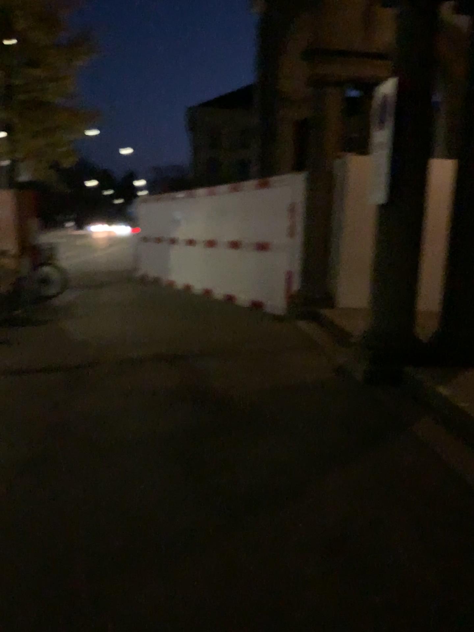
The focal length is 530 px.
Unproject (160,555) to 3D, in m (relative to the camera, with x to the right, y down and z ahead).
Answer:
(-0.31, 1.02, 2.20)

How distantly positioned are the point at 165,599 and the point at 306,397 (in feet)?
8.27

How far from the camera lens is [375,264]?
15.3ft

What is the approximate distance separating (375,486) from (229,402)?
1.55 m

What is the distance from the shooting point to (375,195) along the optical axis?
4598mm

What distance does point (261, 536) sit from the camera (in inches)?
92.9

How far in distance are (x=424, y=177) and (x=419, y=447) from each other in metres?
2.38

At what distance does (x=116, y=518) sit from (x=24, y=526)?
15.9 inches

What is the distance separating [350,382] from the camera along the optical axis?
4652mm

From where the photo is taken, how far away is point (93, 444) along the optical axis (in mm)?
3336

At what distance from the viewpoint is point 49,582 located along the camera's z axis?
6.67 feet

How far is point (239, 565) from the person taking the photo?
7.04 feet

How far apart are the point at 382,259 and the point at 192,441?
7.76ft

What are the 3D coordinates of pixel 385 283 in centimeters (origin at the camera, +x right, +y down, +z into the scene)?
(130, -22, 465)

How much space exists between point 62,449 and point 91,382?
141cm

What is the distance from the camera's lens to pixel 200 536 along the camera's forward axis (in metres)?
2.35

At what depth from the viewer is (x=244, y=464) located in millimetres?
3084

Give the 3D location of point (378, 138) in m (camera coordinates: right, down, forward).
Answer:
(1.20, -1.45, 4.52)
